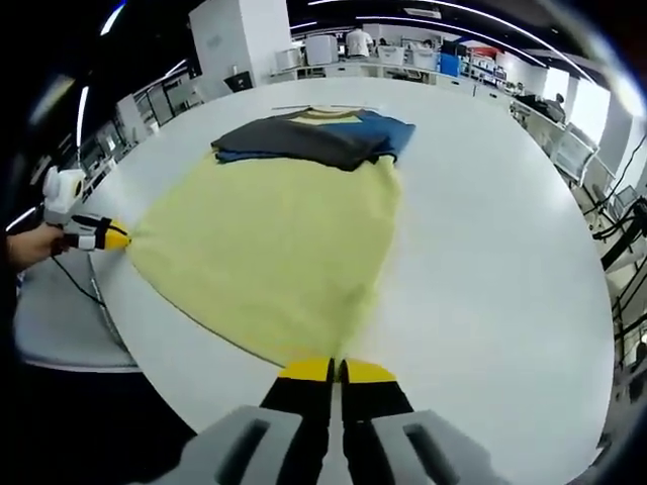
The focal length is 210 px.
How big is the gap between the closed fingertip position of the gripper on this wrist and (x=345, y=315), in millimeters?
20

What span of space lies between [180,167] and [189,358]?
1.259ft

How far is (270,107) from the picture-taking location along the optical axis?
18.45 inches

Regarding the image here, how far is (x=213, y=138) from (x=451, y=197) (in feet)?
1.605

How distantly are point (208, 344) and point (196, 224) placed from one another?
0.139m

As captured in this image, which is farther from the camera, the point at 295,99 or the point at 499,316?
the point at 295,99

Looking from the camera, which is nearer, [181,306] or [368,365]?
[368,365]

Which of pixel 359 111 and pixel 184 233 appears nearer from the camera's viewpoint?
pixel 184 233

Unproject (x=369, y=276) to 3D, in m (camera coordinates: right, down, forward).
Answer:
(0.025, 0.013, 0.147)

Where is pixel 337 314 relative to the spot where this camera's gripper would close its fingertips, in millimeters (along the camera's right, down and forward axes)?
(-9, -19, 5)

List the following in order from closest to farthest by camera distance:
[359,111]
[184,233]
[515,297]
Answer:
[515,297] → [184,233] → [359,111]

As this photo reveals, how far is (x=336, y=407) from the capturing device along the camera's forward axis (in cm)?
9.7

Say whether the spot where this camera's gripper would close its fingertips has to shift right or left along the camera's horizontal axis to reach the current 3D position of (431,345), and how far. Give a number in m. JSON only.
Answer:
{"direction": "right", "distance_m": 0.049}

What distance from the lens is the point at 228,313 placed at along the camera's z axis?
13.9 cm

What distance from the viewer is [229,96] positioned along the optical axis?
879 mm

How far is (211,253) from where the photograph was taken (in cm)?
17.4

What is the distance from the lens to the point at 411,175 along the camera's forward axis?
21.3cm

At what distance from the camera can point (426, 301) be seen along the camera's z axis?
13.2 centimetres

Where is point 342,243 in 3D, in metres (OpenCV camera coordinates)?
(0.006, -0.012, 0.166)

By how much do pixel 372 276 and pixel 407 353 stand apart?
0.190ft

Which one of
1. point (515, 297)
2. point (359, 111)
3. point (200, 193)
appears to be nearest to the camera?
point (515, 297)

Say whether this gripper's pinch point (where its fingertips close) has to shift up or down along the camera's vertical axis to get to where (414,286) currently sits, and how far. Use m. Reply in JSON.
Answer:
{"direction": "up", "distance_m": 0.036}

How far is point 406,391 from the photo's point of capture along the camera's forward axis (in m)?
0.101

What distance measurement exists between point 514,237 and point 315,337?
203 millimetres

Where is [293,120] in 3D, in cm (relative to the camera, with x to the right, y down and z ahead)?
(-8.0, -27.4, 35.4)

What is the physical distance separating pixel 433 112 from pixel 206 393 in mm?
590

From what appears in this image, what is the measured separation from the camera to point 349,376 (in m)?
0.088
